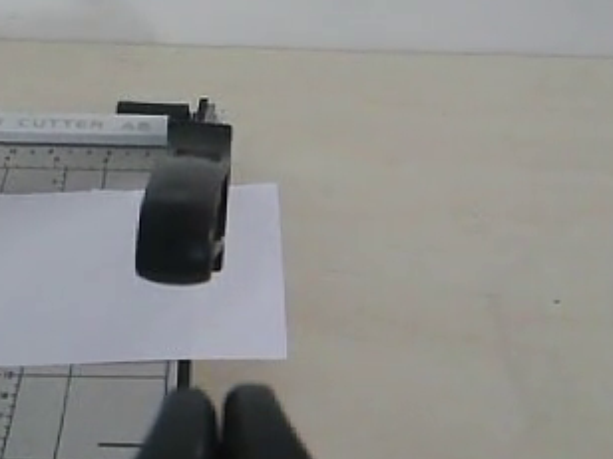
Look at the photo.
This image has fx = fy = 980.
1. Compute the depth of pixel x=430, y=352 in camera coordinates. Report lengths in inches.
18.6
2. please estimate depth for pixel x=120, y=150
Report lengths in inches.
20.1
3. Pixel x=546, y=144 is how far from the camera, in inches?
23.6
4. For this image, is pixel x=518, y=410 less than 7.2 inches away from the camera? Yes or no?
No.
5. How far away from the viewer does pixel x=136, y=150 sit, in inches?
20.2
